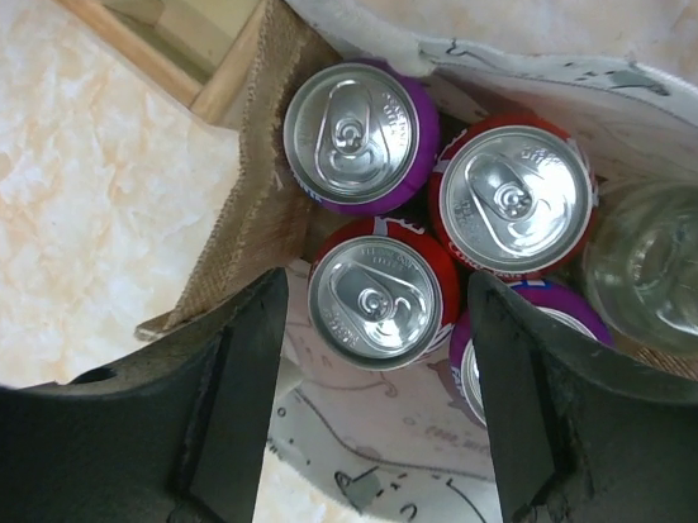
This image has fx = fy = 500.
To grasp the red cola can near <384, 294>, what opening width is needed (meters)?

0.061 meters

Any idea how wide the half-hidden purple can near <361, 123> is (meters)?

0.061 meters

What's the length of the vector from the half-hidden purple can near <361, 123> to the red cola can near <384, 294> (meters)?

0.067 meters

